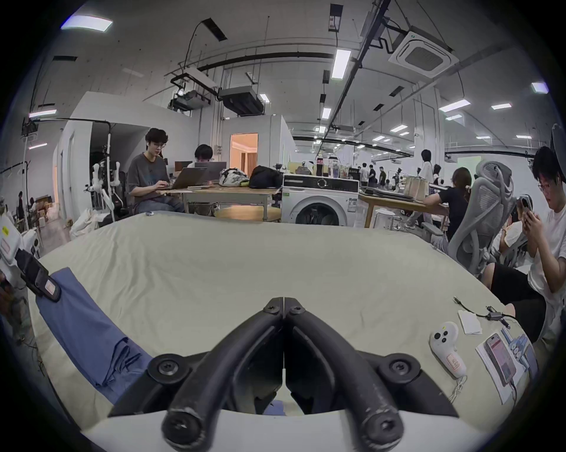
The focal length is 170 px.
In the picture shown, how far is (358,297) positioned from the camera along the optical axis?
363 mm

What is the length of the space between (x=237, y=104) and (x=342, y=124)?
5.26 m

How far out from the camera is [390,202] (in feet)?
3.64

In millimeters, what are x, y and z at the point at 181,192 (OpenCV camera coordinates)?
(-734, -248, 1057)

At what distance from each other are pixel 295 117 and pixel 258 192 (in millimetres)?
7714

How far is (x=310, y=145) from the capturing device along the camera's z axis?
7.23m

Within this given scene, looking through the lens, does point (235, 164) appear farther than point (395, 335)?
Yes

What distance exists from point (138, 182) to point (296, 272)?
158.8 centimetres

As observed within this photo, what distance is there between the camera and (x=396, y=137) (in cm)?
599.7

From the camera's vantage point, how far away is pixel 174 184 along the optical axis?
3.510 ft

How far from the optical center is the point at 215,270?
17.79 inches

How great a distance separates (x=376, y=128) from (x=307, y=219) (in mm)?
8221

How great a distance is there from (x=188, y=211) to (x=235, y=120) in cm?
558.6

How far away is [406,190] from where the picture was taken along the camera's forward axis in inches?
48.36

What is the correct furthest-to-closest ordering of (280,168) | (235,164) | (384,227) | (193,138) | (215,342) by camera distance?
1. (235,164)
2. (193,138)
3. (280,168)
4. (384,227)
5. (215,342)

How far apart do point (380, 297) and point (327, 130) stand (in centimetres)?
818.5

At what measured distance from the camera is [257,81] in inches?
200.58

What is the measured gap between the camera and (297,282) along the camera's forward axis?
1.397 feet

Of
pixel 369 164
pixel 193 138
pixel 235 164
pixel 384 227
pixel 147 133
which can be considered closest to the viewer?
pixel 147 133

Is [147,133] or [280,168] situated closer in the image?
[147,133]

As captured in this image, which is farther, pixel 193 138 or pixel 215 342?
pixel 193 138

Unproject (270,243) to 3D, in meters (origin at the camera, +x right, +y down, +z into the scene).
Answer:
(-0.050, 0.070, 0.682)

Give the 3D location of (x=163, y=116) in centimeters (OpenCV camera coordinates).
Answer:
(-361.8, -332.6, 347.6)
